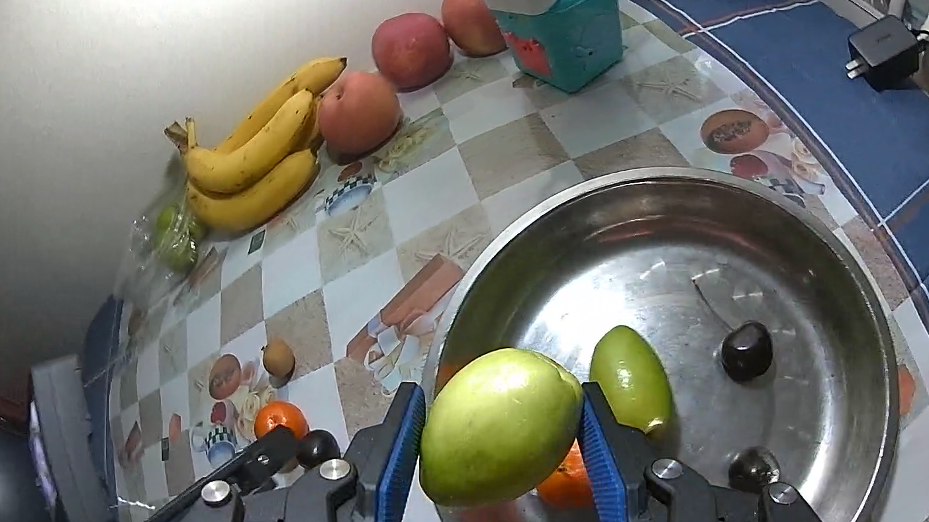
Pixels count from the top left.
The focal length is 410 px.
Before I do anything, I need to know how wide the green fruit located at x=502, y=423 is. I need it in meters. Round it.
Close to 0.04m.
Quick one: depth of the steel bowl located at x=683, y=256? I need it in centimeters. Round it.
I'd say 21cm.
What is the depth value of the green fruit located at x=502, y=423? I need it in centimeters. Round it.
9cm, roughly.
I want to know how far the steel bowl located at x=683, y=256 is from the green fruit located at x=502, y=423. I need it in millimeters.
160mm or so.
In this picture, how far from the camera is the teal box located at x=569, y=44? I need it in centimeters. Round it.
Approximately 24cm.
